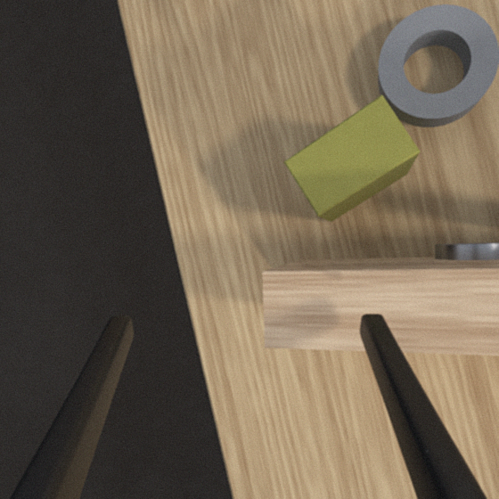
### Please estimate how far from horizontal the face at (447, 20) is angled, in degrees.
0

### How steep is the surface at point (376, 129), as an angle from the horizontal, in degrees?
0

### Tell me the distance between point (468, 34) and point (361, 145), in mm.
95

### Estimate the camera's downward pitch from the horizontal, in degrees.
75

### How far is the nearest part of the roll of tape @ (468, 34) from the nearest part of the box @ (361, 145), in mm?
12

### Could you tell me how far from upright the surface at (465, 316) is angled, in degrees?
90

